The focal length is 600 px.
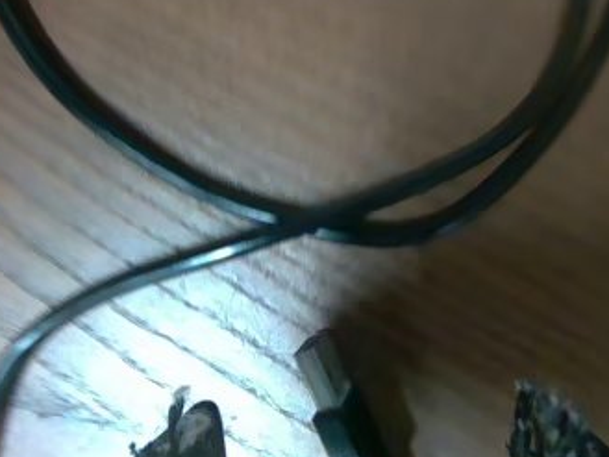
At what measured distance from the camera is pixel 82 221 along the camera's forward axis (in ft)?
0.434

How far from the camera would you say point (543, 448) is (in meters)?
0.075

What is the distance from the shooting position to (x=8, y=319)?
137 millimetres

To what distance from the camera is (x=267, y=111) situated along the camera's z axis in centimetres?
12.4

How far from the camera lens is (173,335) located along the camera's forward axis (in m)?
0.130

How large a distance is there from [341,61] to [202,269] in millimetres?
51

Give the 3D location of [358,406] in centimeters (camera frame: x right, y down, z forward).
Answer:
(1.1, 3.7, 12.2)

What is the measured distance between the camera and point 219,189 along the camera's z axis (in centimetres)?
12.6

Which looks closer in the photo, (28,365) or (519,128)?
(519,128)

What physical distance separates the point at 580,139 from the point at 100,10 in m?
0.101

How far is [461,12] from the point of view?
0.116 metres

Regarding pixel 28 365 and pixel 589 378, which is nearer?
pixel 589 378

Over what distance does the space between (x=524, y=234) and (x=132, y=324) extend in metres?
0.084

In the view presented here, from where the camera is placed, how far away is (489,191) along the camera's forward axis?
0.117 meters

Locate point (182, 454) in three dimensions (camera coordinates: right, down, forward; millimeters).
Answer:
(-15, 28, 76)

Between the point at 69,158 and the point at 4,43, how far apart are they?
0.091 ft

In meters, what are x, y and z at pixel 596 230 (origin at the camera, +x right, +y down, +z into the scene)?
(0.058, 0.000, 0.113)

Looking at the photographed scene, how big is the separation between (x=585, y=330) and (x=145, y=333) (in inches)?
3.60

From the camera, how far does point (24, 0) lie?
0.132m

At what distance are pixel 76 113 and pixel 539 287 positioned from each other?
4.01 inches
